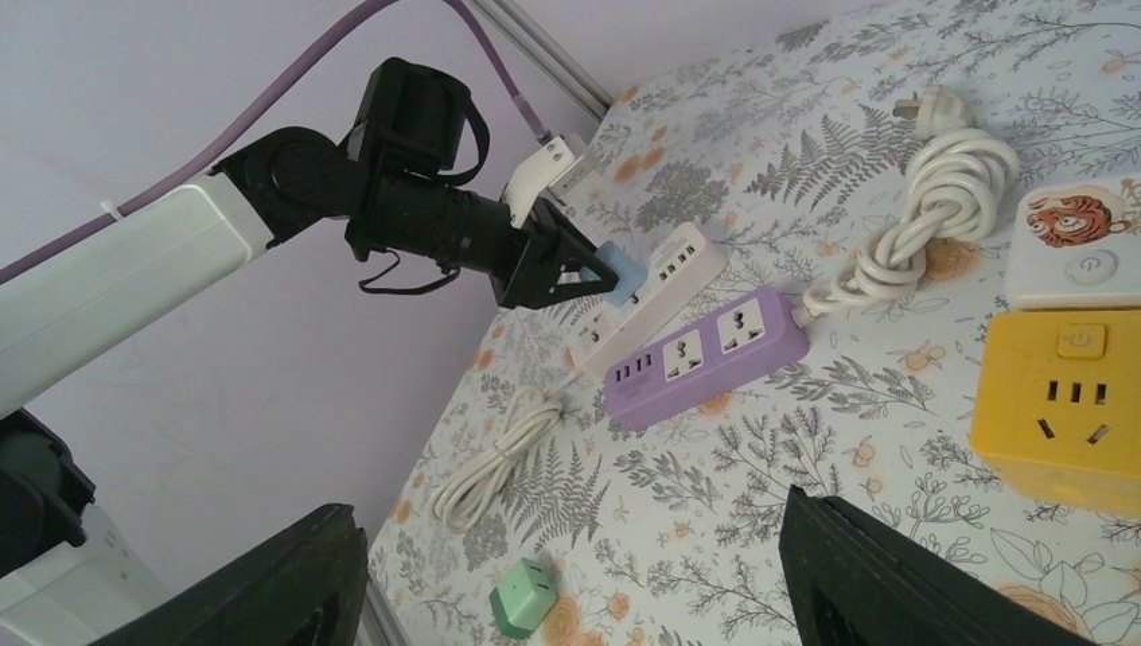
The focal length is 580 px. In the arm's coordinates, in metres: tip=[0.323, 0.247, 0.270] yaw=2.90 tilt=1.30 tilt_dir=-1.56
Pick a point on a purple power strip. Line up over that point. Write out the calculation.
Purple power strip: pixel (747, 339)
Spot straight below the gripper: below the picture
Offset right in the picture ≈ -0.056 m
Offset up in the picture ≈ 0.224 m
Picture right, in the arm's axes = (cos(yaw), sin(yaw)) = (cos(2.90), sin(2.90)) = (-0.971, 0.239)
Picture up, in the arm's axes = (-sin(yaw), cos(yaw)) = (-0.239, -0.971)
Move = offset right * picture right + offset up * picture up = -0.056 * (-0.971, 0.239) + 0.224 * (-0.239, -0.971) = (0.001, -0.231) m
New position = tip + move = (0.323, 0.247) + (0.001, -0.231) = (0.324, 0.016) m
Distance to move = sqrt(0.001^2 + (-0.231)^2) = 0.231 m
Lined up already (within 0.02 m)? 0.231 >= 0.02, so no
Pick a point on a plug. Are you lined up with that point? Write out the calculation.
Plug: pixel (941, 111)
Spot straight below the gripper: below the picture
Offset right in the picture ≈ 0.110 m
Offset up in the picture ≈ 0.317 m
Picture right, in the arm's axes = (cos(yaw), sin(yaw)) = (cos(2.90), sin(2.90)) = (-0.971, 0.239)
Picture up, in the arm's axes = (-sin(yaw), cos(yaw)) = (-0.239, -0.971)
Move = offset right * picture right + offset up * picture up = 0.110 * (-0.971, 0.239) + 0.317 * (-0.239, -0.971) = (-0.183, -0.282) m
New position = tip + move = (0.323, 0.247) + (-0.183, -0.282) = (0.140, -0.035) m
Distance to move = sqrt((-0.183)^2 + (-0.282)^2) = 0.336 m
Lined up (within 0.02 m)? 0.336 >= 0.02, so no
